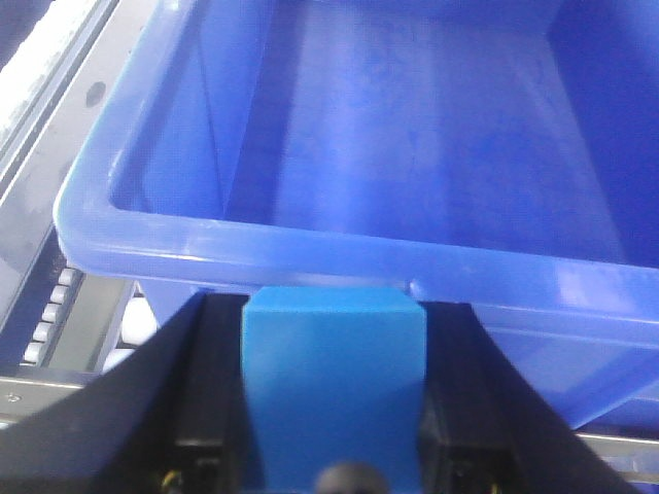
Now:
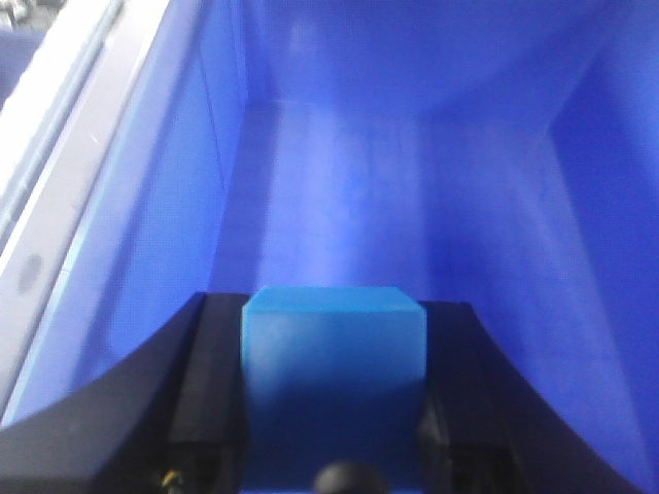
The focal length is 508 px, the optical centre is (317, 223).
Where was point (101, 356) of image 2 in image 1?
[194, 48]
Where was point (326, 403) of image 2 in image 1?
moved
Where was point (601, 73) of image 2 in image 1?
out of view
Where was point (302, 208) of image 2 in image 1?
[328, 75]
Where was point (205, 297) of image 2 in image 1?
on the gripper
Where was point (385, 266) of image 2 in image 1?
[401, 119]
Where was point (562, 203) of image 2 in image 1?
[557, 85]
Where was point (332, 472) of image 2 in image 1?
moved
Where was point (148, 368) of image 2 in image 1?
on the gripper
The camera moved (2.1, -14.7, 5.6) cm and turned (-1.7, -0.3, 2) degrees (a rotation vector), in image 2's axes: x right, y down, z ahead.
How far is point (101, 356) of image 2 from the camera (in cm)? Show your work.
Match in image 1: (194, 48)
Lens distortion: small
With the camera's turn undone = (194, 48) rotated by (1.7, 0.3, -2) degrees = (189, 36)
Parallax in y = 36 - 356 = -320 px
Pixels from centre = 36 - 223 = -187 px
Depth = (focal length * move down - pixels from centre * move ahead) / parallax = (508 * (-14.7) - (-187) * 5.6) / (-320) = (-7467.6 - (-1047.2)) / (-320) = -6420.4 / (-320) = 20.1 cm
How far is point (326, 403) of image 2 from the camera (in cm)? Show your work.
Match in image 1: it moved, so can't triangulate
Depth by eye: about 9.3 cm
